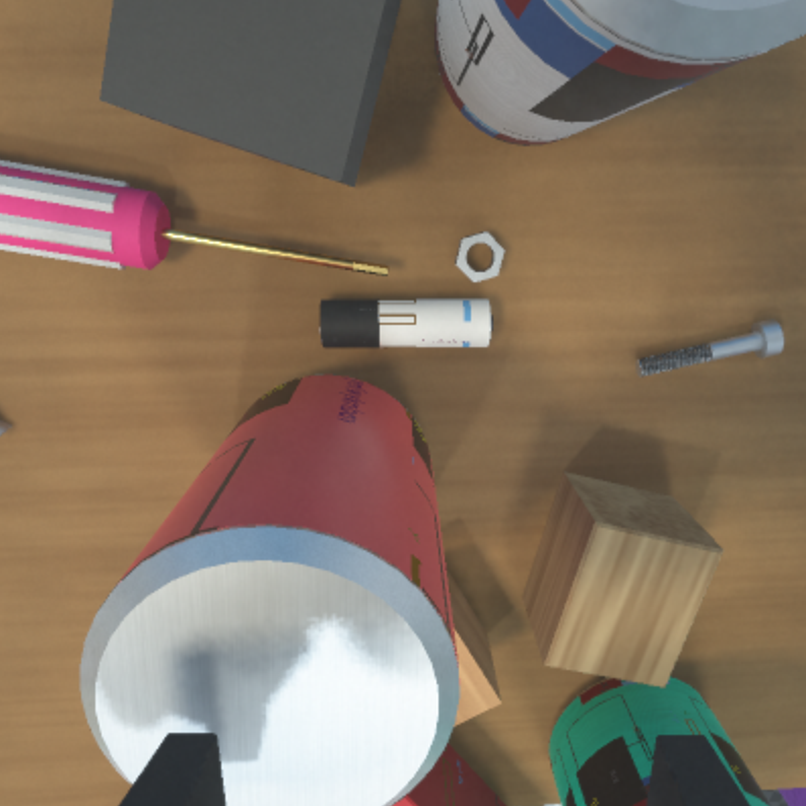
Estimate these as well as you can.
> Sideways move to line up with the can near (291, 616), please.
0.024 metres to the left to line up with the can near (291, 616).
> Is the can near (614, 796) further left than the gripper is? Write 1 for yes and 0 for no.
0
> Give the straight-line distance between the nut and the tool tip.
About 0.151 metres.
